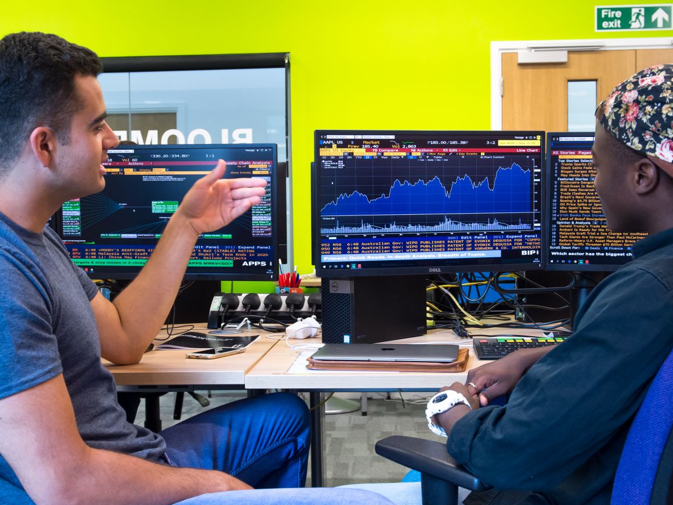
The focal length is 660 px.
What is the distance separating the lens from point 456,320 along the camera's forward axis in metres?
2.10

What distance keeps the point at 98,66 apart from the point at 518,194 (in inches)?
47.5

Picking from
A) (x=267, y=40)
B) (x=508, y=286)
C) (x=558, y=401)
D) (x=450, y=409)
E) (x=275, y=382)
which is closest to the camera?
(x=558, y=401)

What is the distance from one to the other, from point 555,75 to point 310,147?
1836mm

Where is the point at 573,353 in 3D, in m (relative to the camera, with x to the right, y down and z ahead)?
(0.32, 0.14, 0.87)

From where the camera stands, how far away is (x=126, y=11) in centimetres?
497

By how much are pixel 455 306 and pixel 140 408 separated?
2.76 metres

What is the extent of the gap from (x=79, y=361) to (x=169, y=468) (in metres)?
0.24

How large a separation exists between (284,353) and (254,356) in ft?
0.32

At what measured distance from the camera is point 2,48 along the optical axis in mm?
1106

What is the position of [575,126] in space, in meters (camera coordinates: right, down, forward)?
(1.74, -0.91, 4.77)

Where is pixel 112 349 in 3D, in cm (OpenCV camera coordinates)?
(-53, 23, 157)

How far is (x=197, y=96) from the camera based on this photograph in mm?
5012

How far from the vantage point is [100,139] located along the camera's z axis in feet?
3.93

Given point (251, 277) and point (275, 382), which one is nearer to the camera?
point (275, 382)

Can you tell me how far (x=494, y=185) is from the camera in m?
1.92

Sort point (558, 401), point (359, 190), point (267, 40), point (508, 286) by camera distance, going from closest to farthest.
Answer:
point (558, 401)
point (359, 190)
point (508, 286)
point (267, 40)

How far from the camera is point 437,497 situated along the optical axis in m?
1.02

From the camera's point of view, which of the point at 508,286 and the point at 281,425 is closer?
the point at 281,425

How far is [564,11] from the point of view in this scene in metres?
4.65

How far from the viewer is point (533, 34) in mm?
4688

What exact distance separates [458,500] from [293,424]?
0.64 m
